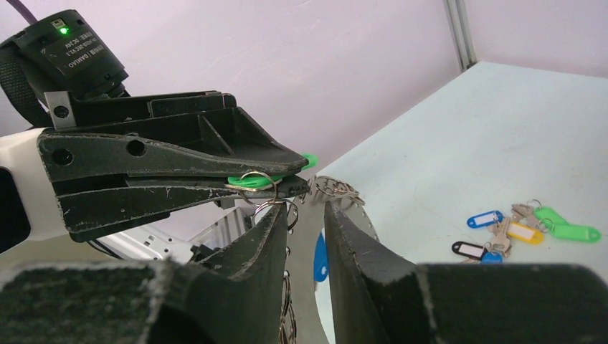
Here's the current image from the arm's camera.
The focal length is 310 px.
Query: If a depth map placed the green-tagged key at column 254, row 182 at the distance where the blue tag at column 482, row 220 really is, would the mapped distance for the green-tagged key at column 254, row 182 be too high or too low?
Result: too high
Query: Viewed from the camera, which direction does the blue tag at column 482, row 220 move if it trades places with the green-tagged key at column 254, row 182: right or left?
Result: left
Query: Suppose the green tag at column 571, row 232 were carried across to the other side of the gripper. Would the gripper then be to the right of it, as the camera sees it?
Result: yes
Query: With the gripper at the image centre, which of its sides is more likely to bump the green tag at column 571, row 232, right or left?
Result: right
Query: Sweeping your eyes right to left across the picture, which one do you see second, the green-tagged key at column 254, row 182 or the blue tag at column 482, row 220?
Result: the green-tagged key
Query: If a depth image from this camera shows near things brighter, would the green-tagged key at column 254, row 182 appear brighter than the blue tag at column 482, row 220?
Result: yes
